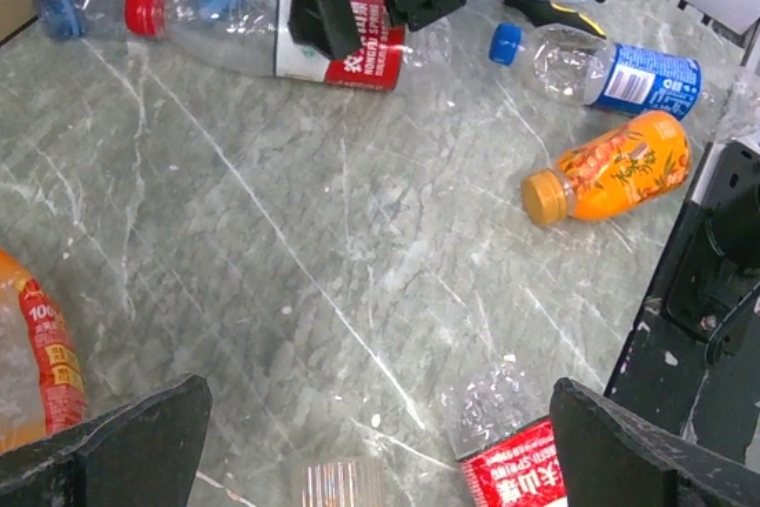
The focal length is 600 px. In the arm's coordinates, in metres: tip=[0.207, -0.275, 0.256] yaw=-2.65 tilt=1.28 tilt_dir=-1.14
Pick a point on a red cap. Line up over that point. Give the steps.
Red cap: at (149, 18)
Where the gripper would land: (316, 477)
Error right in the picture ≈ -0.140 m
Error up in the picture ≈ 0.314 m
Picture right, in the arm's axes = (cos(yaw), sin(yaw)) = (cos(-2.65), sin(-2.65)) = (-0.882, -0.472)
Picture up, in the arm's axes = (-sin(yaw), cos(yaw)) = (0.472, -0.882)
Move = error right × picture right + error up × picture up = -0.140 × (-0.882, -0.472) + 0.314 × (0.472, -0.882) = (0.272, -0.211) m
New position = tip + move = (0.207, -0.275) + (0.272, -0.211) = (0.479, -0.486) m
Distance to move = √(0.272² + (-0.211)²) = 0.344 m
Lined up before the move (within 0.02 m)? 0.344 ≥ 0.02, so no
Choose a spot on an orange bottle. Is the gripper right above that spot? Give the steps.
Orange bottle: at (628, 166)
Where the gripper would land: (316, 477)
Error right in the picture ≈ 0.205 m
Error up in the picture ≈ 0.222 m
Picture right, in the arm's axes = (cos(yaw), sin(yaw)) = (cos(-2.65), sin(-2.65)) = (-0.882, -0.472)
Picture up, in the arm's axes = (-sin(yaw), cos(yaw)) = (0.472, -0.882)
Move = error right × picture right + error up × picture up = 0.205 × (-0.882, -0.472) + 0.222 × (0.472, -0.882) = (-0.076, -0.293) m
New position = tip + move = (0.207, -0.275) + (-0.076, -0.293) = (0.131, -0.568) m
Distance to move = √((-0.076)² + (-0.293)²) = 0.303 m
Lined up (within 0.02 m)? 0.303 ≥ 0.02, so no
